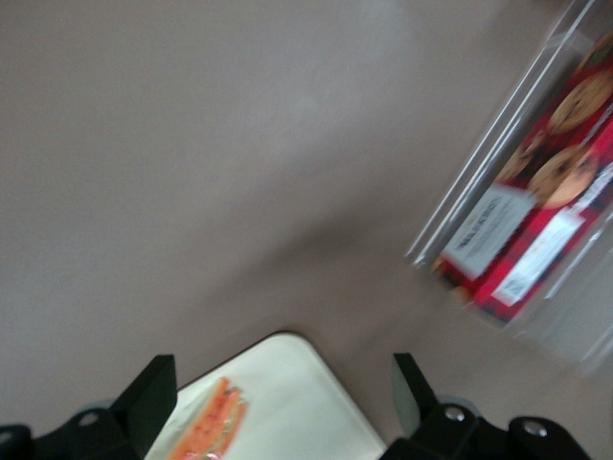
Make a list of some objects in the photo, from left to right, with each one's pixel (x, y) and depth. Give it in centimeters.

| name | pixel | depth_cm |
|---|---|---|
| orange wrapped snack | [213, 431] | 40.9 |
| white tray | [297, 409] | 42.1 |
| clear plastic container | [571, 314] | 39.0 |

